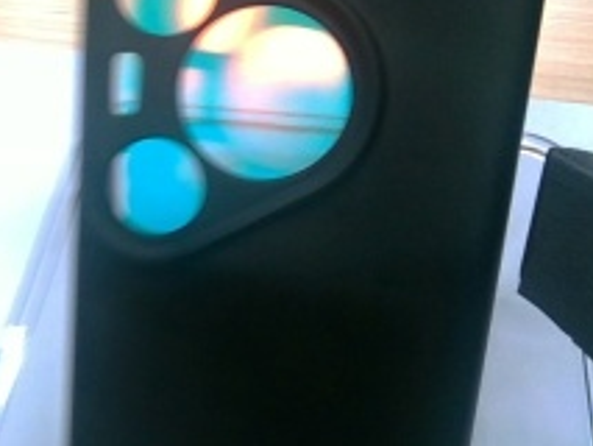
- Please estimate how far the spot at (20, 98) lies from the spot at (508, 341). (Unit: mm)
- 189 millimeters.
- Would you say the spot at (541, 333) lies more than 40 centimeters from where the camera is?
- No.
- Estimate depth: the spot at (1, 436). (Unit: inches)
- 6.5 inches.
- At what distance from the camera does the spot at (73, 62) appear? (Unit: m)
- 0.231 meters.
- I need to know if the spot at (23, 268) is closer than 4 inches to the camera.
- No.
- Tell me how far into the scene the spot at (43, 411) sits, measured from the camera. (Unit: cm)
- 16.8 centimeters.
